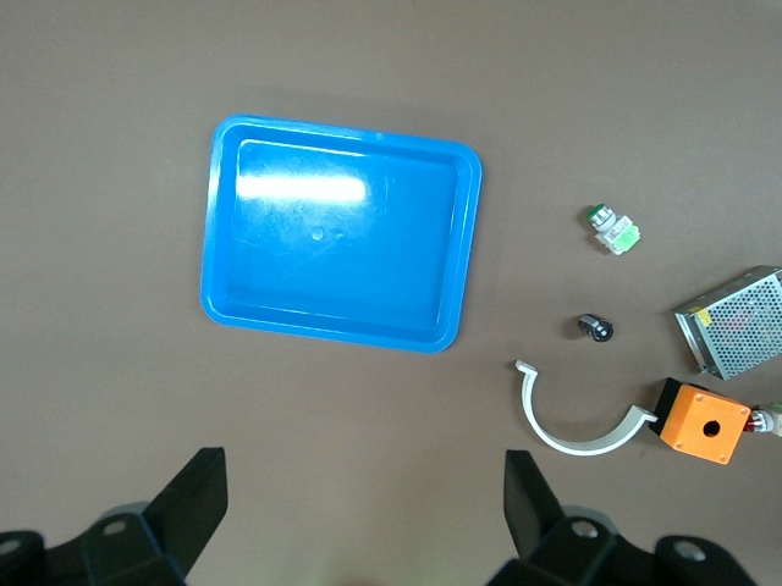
Grasp planning: width of the blue tray at [337, 238]? Give it in meters.
0.334 meters
How far does the camera sit from the blue tray at [337, 238]? Give it in meters.
0.618 meters
